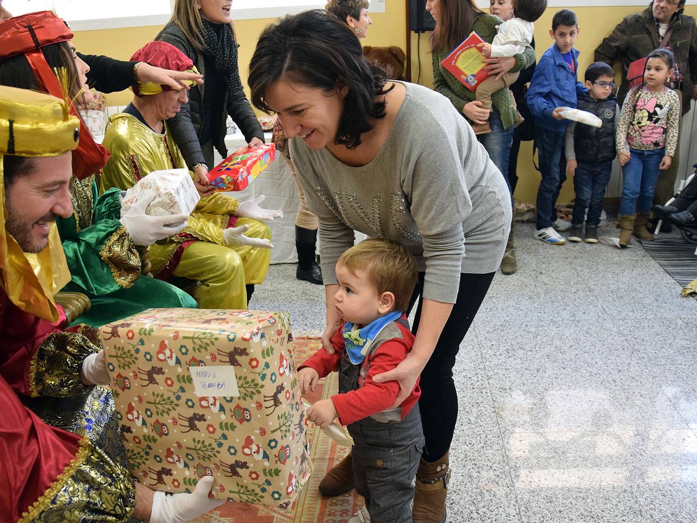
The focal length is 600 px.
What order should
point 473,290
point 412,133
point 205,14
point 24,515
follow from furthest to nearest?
point 205,14 → point 473,290 → point 412,133 → point 24,515

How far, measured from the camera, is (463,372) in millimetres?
2679

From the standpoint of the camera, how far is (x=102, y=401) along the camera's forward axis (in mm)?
1558

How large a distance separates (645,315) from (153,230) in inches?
101

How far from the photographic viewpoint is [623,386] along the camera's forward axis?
8.30 ft

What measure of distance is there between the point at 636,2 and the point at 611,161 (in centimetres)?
135

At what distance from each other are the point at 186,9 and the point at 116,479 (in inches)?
83.0

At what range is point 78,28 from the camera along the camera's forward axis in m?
4.65

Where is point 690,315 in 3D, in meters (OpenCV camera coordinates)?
(1.82, 0.29, 3.14)

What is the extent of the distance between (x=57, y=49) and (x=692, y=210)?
3.87 m

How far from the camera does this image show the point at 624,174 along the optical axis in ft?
13.9

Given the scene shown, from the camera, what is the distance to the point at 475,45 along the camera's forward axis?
313 centimetres

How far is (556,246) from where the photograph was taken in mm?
4247

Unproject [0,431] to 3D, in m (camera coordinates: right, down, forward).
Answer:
(-0.63, 0.31, 1.10)

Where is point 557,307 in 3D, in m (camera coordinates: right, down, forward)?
(1.16, 0.26, 3.29)

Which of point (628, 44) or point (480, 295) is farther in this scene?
point (628, 44)

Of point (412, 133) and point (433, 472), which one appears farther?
point (433, 472)

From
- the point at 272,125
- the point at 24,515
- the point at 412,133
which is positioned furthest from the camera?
the point at 272,125

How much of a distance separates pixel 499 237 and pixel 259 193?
252 cm

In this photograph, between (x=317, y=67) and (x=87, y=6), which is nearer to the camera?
(x=317, y=67)

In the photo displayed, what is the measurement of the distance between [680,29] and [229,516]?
4531mm

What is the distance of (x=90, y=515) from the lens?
3.80 ft

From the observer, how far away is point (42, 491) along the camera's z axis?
3.66ft
